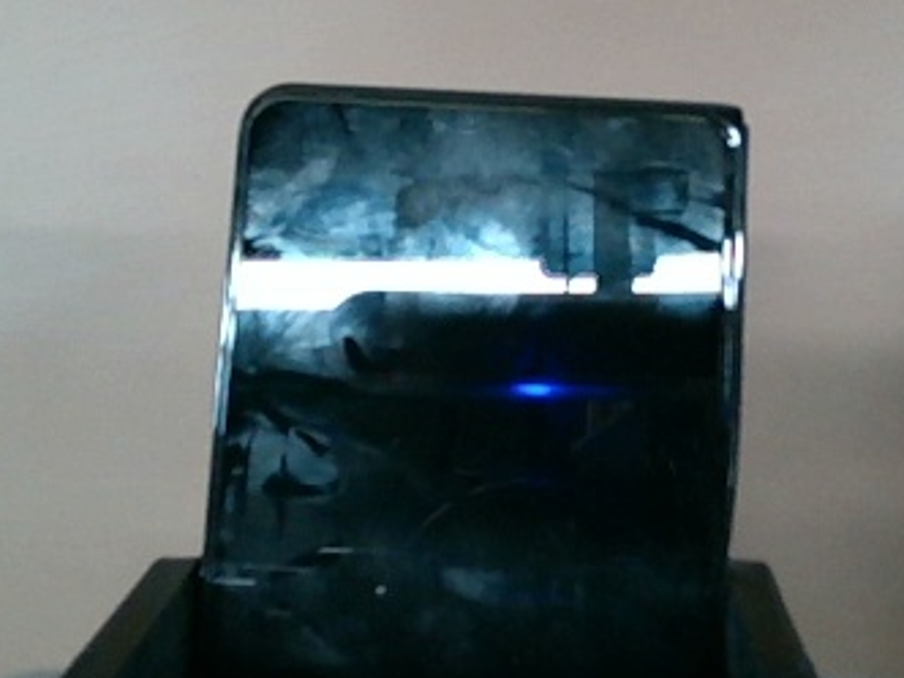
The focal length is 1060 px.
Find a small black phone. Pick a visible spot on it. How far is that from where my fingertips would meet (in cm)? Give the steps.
Where the fingertips would meet: at (468, 605), depth ≈ 16.4 cm
Small black phone: at (472, 477), depth ≈ 14.6 cm
Ahead = object depth - fingertip depth = 14.6 - 16.4 = -1.8 cm
Right of the fingertips ≈ 0.2 cm
Down from the fingertips ≈ -2.4 cm
Straight-line distance = √(ahead² + right² + down²) = √((-1.8)² + 0.2² + (-2.4)²) = 3.0 cm
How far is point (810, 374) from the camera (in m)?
0.303
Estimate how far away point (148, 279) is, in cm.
27.6
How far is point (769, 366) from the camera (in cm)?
30.1
